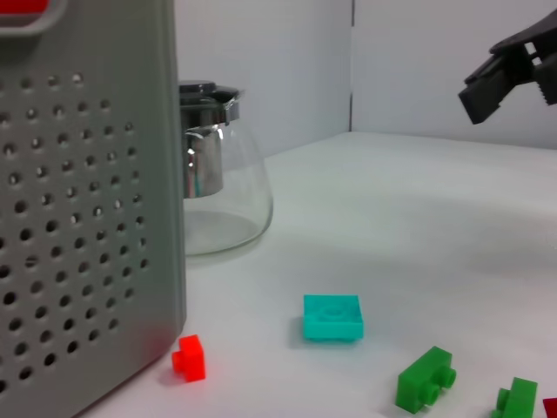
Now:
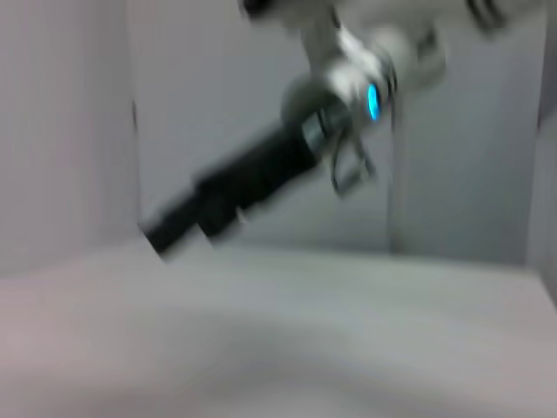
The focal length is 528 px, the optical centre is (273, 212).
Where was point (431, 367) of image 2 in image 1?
out of view
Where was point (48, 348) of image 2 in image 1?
[308, 222]
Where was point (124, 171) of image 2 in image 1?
[341, 65]
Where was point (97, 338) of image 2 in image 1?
[348, 217]
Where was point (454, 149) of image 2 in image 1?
out of view
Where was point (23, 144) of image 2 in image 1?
[261, 37]
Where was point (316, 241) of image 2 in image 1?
[548, 139]
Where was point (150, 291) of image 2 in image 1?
[380, 180]
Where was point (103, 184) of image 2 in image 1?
[322, 78]
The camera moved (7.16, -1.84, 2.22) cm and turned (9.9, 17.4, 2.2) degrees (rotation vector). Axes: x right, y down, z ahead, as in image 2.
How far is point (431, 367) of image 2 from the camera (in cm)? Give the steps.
Match in image 1: out of view, so can't triangulate
Estimated depth ≈ 40.2 cm
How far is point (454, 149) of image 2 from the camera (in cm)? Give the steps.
Match in image 1: out of view, so can't triangulate
Estimated depth ≈ 78.6 cm
